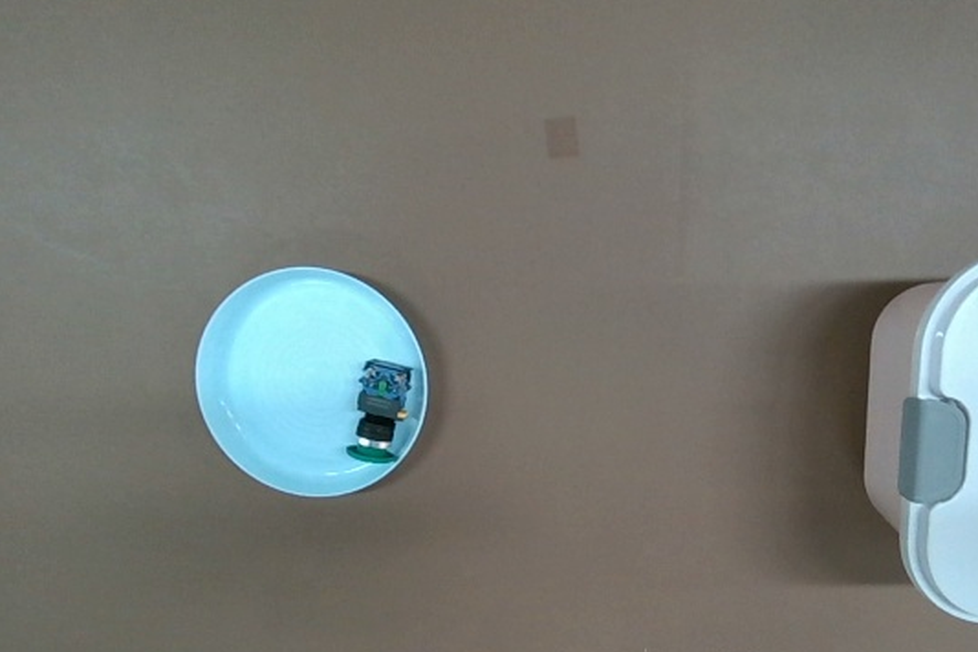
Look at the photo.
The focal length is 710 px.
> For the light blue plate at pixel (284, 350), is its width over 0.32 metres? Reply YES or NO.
NO
